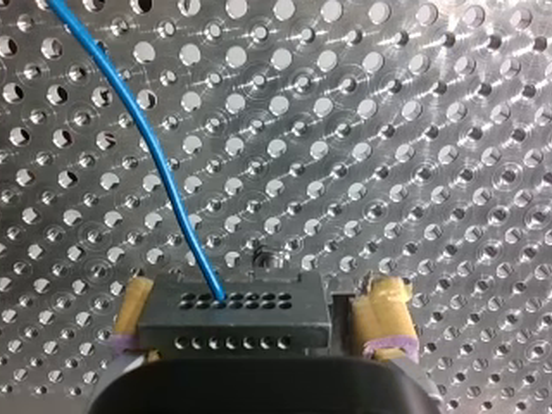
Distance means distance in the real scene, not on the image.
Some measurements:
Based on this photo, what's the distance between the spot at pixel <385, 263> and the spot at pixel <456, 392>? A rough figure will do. 97 mm
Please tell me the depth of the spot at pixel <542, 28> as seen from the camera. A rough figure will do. 226 mm
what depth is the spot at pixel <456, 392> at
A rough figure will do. 300 mm
